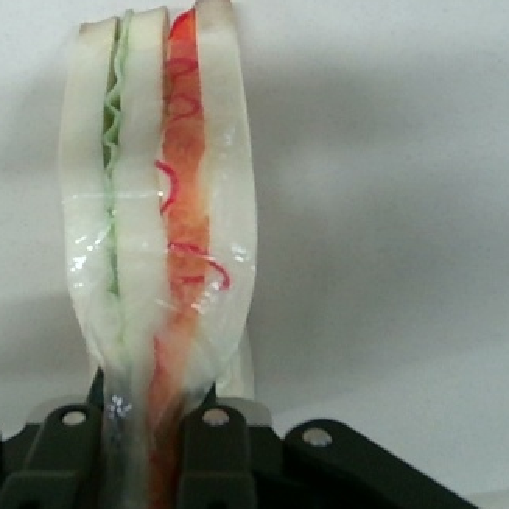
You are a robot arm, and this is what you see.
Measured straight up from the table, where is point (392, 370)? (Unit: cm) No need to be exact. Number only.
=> 0
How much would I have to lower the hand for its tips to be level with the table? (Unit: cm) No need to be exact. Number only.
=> 5
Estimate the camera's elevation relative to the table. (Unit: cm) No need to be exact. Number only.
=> 20
